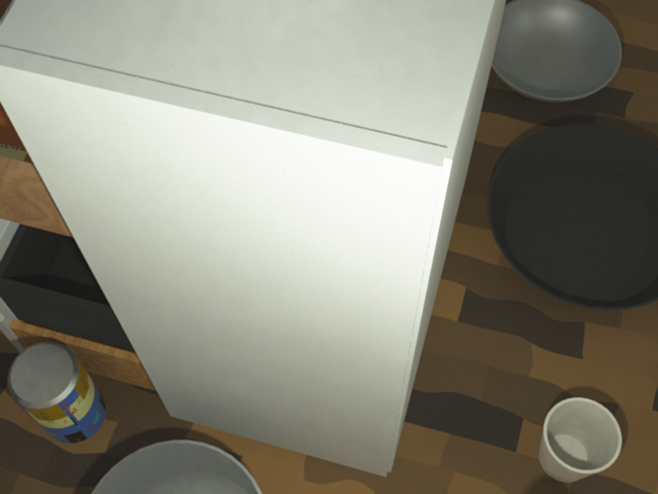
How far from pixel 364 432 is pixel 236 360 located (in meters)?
0.148

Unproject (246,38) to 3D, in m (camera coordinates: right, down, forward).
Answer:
(-0.041, -0.104, 0.449)

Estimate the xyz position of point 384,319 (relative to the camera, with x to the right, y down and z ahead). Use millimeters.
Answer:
(35, 46, 575)

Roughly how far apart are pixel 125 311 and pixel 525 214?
0.528 meters

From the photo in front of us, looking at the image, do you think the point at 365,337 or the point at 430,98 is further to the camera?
the point at 365,337

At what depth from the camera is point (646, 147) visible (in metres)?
1.049

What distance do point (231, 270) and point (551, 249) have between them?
55.1 centimetres

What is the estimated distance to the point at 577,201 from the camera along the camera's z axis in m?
1.059

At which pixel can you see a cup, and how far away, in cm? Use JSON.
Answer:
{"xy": [578, 440], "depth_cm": 92.4}

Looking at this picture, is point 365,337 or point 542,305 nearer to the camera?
point 365,337

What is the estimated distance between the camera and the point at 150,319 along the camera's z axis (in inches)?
27.67

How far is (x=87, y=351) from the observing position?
892mm

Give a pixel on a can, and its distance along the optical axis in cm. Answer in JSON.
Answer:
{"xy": [57, 392], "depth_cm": 83.1}

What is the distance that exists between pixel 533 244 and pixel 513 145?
0.141m

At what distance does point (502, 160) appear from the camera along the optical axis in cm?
103.8

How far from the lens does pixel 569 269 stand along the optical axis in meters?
1.017

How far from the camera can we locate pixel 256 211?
49.8cm

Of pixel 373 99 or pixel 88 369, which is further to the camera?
pixel 88 369

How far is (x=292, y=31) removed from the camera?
451 millimetres
